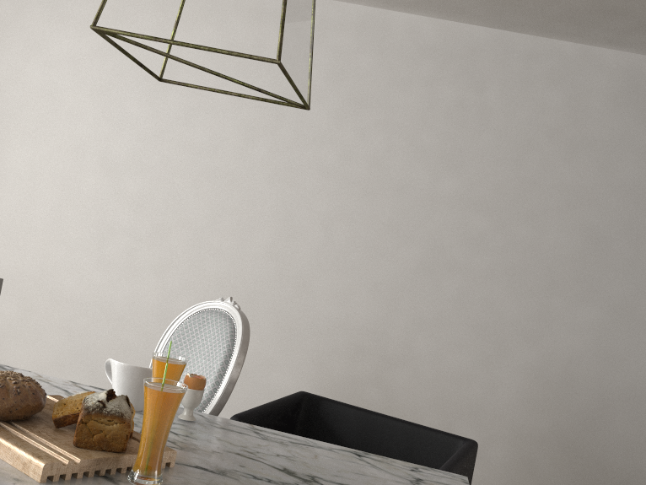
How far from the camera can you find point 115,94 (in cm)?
419

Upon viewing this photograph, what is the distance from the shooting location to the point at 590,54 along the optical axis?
3858 millimetres

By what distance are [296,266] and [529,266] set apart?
122 cm

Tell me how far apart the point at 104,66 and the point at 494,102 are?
2138mm

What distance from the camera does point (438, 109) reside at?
395cm

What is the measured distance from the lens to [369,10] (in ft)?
13.2

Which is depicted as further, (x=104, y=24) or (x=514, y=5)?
(x=104, y=24)

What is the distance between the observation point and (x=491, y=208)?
12.7 feet

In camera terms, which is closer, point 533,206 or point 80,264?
point 533,206

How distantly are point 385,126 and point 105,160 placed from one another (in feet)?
5.08

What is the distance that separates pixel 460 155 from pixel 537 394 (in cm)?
130

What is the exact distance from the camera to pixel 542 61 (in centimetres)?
389

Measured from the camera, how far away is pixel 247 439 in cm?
159

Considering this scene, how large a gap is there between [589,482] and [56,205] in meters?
3.21

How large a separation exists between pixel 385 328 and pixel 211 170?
127 cm

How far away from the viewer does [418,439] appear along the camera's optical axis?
6.89ft

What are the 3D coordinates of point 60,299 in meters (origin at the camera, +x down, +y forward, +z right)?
(0.32, 4.17, -1.45)

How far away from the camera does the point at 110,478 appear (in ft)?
3.88

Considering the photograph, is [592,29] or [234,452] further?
[592,29]

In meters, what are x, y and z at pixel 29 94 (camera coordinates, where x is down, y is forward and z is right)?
(-0.83, 4.25, -1.63)

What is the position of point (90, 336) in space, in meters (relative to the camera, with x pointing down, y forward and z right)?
(0.52, 4.13, -1.28)

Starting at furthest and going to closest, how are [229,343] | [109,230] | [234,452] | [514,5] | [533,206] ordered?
[109,230], [533,206], [514,5], [229,343], [234,452]

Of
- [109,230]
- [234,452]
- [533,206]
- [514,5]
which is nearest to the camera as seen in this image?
[234,452]
